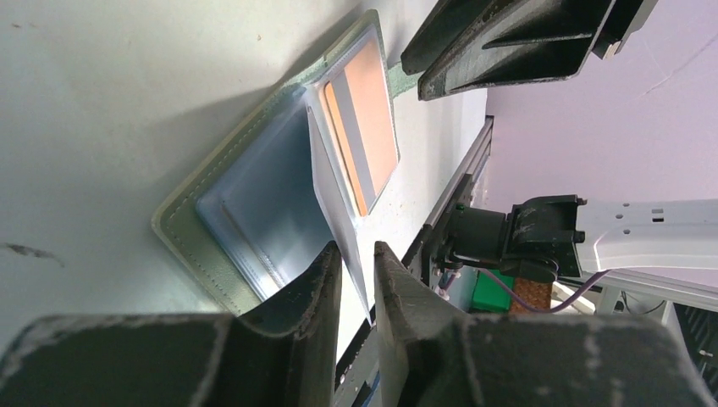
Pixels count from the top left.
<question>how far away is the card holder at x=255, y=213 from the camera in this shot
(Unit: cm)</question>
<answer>13.2 centimeters, roughly.</answer>
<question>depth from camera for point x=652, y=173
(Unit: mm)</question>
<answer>Point x=652, y=173 sits about 611 millimeters away.</answer>
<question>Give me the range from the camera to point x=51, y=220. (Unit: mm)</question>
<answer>Approximately 84 millimeters.</answer>
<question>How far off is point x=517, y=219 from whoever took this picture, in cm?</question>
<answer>Maybe 42.3 centimeters.</answer>
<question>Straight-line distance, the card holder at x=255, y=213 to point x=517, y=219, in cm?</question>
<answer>roughly 36.6 centimeters</answer>
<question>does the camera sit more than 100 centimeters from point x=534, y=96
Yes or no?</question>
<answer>No</answer>
